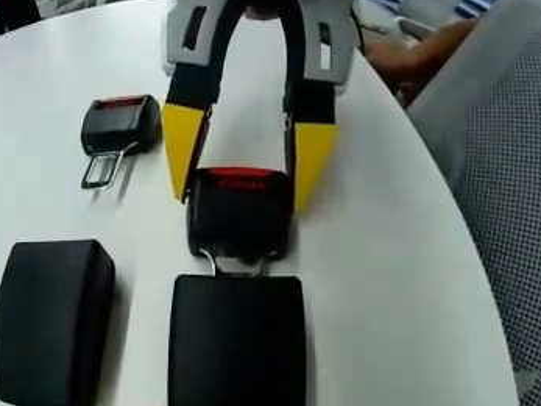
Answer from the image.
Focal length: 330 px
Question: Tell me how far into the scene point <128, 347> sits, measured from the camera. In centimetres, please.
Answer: Point <128, 347> sits about 12.7 cm away.

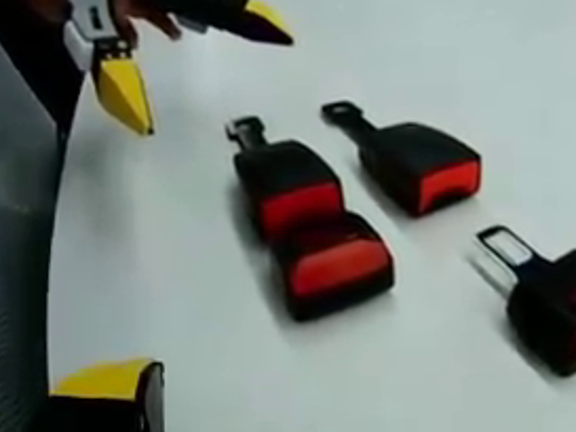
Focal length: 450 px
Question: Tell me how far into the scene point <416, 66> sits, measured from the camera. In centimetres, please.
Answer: Point <416, 66> sits about 43.7 cm away.

